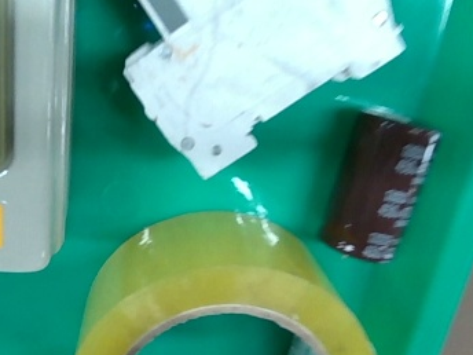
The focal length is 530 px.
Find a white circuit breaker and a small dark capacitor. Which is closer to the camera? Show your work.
White circuit breaker: pixel (259, 41), depth ≈ 15.6 cm
Small dark capacitor: pixel (382, 186), depth ≈ 18.3 cm
Depths: 15.6 < 18.3
Closer to the camera: white circuit breaker
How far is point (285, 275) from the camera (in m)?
0.171
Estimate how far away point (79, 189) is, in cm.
20.7
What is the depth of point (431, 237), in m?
0.197
